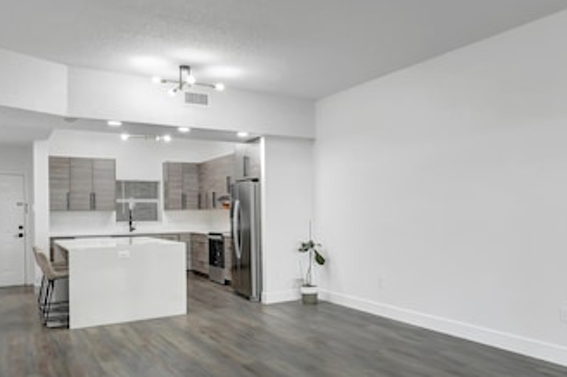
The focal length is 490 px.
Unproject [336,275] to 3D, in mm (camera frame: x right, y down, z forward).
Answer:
(765, 1208, 6634)

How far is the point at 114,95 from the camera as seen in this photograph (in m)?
5.79

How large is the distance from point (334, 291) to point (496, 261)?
2814mm

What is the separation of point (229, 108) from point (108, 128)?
151 cm

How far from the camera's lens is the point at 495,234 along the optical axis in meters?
4.28

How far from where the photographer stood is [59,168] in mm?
9342

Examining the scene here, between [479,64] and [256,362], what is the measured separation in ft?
11.3

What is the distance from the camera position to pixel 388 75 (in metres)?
5.73

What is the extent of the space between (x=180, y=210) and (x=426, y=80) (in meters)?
6.69

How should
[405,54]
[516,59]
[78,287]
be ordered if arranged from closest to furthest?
[516,59]
[405,54]
[78,287]

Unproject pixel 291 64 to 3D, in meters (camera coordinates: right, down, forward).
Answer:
(0.12, -1.35, 5.36)

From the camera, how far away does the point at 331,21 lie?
414 centimetres

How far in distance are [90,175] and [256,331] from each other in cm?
560

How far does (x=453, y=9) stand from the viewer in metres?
3.79

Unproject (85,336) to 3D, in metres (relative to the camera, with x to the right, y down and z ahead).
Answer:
(-2.04, 1.57, 5.46)

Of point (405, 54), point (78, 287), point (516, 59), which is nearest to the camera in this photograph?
point (516, 59)

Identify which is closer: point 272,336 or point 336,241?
point 272,336

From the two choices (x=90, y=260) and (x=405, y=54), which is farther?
(x=90, y=260)

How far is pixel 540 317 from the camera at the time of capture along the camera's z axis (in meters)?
3.86

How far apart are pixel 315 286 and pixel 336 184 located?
1498 millimetres

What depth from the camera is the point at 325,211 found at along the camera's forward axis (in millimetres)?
6888

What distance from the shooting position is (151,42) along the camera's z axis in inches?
187
